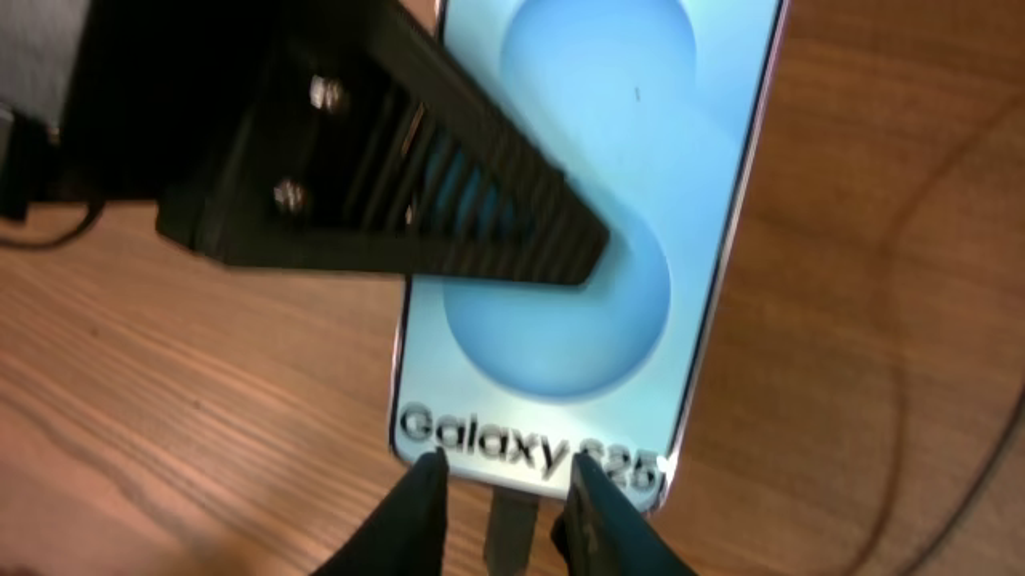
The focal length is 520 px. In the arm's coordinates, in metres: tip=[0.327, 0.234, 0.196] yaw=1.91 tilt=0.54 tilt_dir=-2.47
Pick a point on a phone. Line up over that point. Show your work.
Phone: at (546, 370)
Going straight down, the gripper lands at: (532, 440)
Gap right in the picture ≈ 0.004 m
Gap up in the picture ≈ 0.018 m
Picture right, in the arm's axes = (cos(yaw), sin(yaw)) = (cos(1.91), sin(1.91)) = (-0.333, 0.943)
Picture up, in the arm's axes = (-sin(yaw), cos(yaw)) = (-0.943, -0.333)
Move = gap right × picture right + gap up × picture up = 0.004 × (-0.333, 0.943) + 0.018 × (-0.943, -0.333) = (-0.018, -0.002) m
Goal = tip + move = (0.327, 0.234) + (-0.018, -0.002) = (0.309, 0.232) m
Length of the move = √((-0.018)² + (-0.002)²) = 0.018 m
Lined up already (within 0.02 m)? 0.018 < 0.02, so yes
